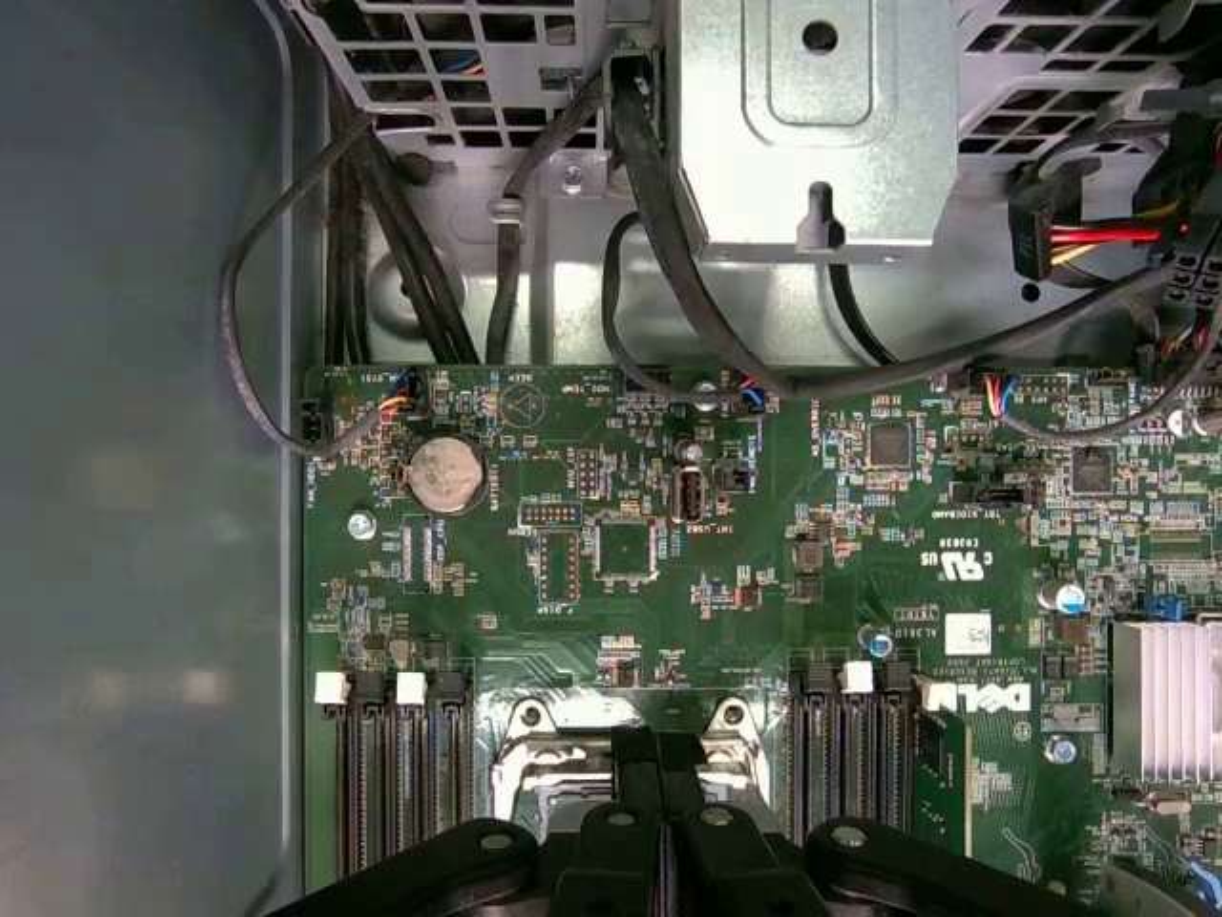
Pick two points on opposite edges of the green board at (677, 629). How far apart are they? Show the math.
True size ≈ 22.4 cm
Endpoints: (305, 624), (1105, 636)
Size in the image = √((1105 - 305)² + (636 - 624)²) = 800 px
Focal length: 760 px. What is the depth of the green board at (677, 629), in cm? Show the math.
Depth = focal length · true size / size in the image = 760 · 22.4 / 800 = 21.3 cm
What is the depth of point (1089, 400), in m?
0.212
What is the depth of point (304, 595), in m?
0.207
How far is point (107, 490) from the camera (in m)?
0.129
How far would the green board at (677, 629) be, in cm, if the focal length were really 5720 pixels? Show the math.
Depth = focal length · true size / size in the image = 5720 · 22.4 / 800 = 160.2 cm
